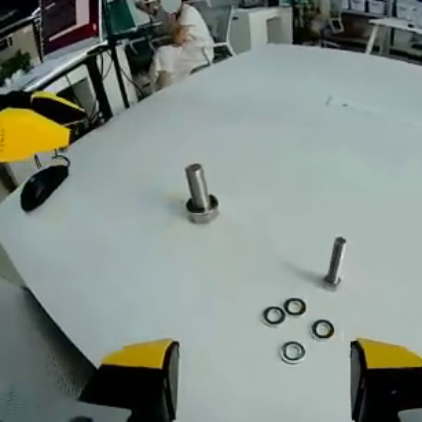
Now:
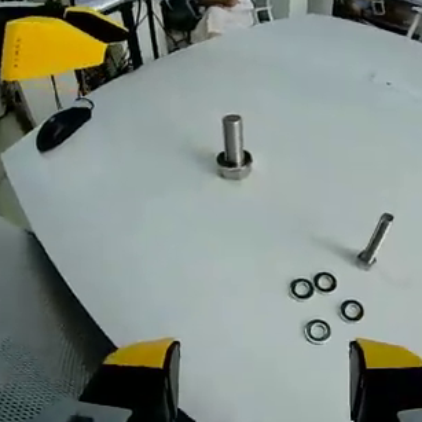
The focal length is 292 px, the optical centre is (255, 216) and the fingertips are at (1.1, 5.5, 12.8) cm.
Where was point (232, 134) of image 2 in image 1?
[197, 182]
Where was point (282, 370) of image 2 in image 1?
[264, 390]
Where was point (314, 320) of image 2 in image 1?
[288, 343]
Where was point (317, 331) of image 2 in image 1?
[292, 352]
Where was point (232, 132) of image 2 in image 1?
[196, 181]
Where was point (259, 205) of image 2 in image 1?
[227, 243]
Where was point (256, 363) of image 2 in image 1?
[239, 386]
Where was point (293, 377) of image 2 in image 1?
[275, 395]
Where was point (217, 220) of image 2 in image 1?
[191, 262]
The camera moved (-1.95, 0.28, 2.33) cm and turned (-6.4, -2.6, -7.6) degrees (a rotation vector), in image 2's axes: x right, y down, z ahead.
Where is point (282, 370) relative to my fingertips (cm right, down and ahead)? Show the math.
Match in image 1: (264, 390)
Lens distortion: too large to triangulate
Depth by eye ≈ 18.3 cm
Right of the camera ≈ 1.9 cm
Down from the camera ≈ 10.8 cm
Offset = (right, down, depth) − fingertips = (1.9, 10.8, 18.3) − (1.1, 5.5, 12.8) = (0.8, 5.3, 5.5) cm
Is that point where the fingertips would close? no
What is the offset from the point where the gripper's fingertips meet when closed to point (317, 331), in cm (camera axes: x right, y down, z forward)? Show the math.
Match in image 1: (292, 352)
Lens distortion: too large to triangulate
Depth by eye ≈ 20.1 cm
Right of the camera ≈ 4.6 cm
Down from the camera ≈ 8.6 cm
Offset = (right, down, depth) − fingertips = (4.6, 8.6, 20.1) − (1.1, 5.5, 12.8) = (3.5, 3.1, 7.3) cm
Is that point where the fingertips would close? no
